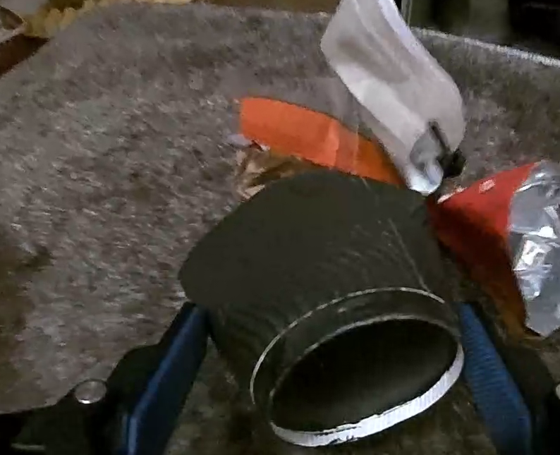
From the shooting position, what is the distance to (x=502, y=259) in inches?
5.02

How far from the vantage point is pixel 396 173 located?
168 mm

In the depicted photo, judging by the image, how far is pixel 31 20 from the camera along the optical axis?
0.64 metres

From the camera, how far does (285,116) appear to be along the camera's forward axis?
153mm

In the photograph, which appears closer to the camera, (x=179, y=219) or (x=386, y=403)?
(x=386, y=403)

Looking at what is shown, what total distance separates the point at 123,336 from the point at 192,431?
5.1 centimetres

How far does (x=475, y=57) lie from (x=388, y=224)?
30.2 centimetres

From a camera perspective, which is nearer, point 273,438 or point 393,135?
point 273,438

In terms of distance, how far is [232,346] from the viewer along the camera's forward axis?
0.11 m

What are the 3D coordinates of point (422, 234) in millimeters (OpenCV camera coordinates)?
(37, 2, 111)

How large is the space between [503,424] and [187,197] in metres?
0.19

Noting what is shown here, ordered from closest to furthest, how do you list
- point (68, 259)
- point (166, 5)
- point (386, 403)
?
point (386, 403) → point (68, 259) → point (166, 5)

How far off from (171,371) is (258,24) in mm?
355

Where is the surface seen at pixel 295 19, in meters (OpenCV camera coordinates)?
(0.012, -0.193, 0.373)

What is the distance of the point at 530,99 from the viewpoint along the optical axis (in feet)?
0.96

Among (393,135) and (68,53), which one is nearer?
(393,135)

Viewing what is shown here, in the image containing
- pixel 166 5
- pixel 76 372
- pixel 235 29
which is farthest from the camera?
pixel 166 5

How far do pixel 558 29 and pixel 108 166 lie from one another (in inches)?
36.90

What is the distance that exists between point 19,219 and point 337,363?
0.669 feet

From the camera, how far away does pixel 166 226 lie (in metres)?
0.21

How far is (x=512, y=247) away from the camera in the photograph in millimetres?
123

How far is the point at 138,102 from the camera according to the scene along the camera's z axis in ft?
0.98

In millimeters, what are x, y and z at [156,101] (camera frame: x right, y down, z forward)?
(-91, -89, 297)
